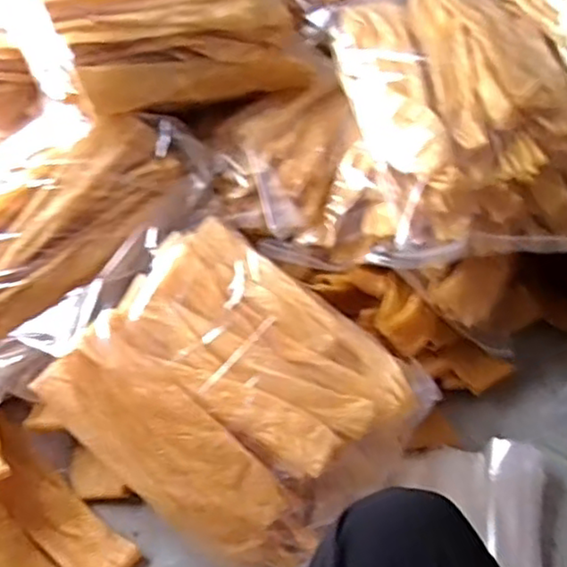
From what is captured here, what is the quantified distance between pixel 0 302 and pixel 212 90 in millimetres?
444

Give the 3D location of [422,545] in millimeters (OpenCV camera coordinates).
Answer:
(107, 201, 513)

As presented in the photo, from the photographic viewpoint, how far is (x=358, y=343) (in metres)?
0.838

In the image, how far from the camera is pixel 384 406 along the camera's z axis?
2.578ft

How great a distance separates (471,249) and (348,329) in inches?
7.80

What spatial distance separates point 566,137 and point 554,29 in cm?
18.3

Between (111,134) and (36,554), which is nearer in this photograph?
(36,554)

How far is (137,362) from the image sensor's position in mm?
800

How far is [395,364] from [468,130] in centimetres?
31.7

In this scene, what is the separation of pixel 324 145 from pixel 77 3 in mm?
416

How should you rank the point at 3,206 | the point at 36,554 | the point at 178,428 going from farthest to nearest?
the point at 3,206 → the point at 36,554 → the point at 178,428

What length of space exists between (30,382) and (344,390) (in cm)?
40.8

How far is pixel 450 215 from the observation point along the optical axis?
0.878 m

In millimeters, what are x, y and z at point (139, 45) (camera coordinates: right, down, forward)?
(-212, -350, 1008)

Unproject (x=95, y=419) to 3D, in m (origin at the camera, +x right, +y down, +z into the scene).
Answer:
(-0.231, 0.167, 0.820)

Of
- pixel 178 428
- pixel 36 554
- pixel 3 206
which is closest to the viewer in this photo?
pixel 178 428

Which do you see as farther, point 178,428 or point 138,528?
point 138,528

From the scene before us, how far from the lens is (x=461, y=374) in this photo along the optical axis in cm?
97.5

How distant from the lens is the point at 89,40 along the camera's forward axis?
0.987 m

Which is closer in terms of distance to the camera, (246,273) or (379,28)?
(246,273)

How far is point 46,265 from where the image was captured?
95.2 cm

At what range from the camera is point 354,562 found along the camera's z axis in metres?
0.519

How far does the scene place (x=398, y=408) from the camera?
2.584 feet
